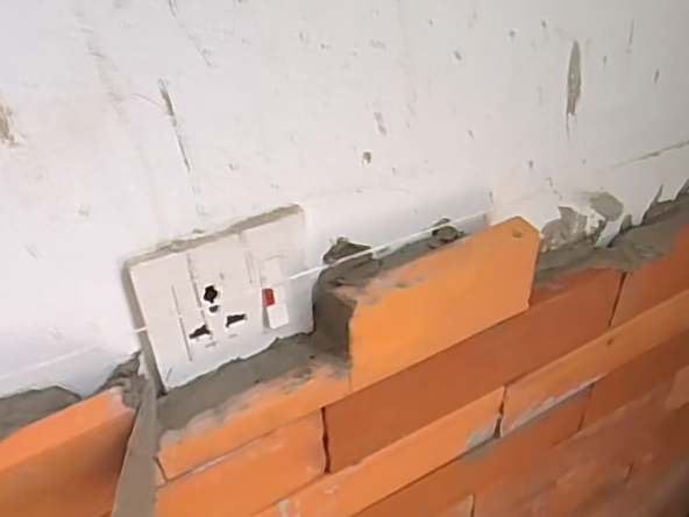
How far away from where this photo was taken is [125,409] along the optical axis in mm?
289

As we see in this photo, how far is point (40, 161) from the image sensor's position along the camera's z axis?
0.816ft

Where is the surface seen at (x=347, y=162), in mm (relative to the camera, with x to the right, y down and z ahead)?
(1, -47, 323)

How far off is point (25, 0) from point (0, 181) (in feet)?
0.218

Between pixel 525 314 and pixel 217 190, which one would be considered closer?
pixel 217 190

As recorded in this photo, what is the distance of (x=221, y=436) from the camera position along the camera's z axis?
326 mm

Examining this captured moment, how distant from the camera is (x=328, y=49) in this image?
28.4cm

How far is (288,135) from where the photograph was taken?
0.296 metres

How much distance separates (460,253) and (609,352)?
8.56 inches

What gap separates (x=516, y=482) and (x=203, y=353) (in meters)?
0.343

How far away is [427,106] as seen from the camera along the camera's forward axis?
0.327m

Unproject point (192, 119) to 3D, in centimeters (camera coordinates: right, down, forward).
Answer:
(-6.3, -5.7, 26.9)

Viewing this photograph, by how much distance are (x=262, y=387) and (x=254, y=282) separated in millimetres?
56

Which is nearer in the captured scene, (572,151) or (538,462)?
(572,151)

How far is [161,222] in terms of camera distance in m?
0.288

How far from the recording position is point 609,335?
489mm

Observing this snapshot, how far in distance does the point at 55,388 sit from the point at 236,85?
163 mm

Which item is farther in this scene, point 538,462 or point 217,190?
point 538,462

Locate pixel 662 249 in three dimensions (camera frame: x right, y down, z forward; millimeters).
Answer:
(224, -6, 461)

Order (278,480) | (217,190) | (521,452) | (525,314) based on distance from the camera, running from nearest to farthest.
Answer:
1. (217,190)
2. (278,480)
3. (525,314)
4. (521,452)

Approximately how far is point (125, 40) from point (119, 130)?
0.035 metres

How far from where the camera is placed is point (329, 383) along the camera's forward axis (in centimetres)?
35.0

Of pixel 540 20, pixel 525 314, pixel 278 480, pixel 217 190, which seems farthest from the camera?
pixel 525 314
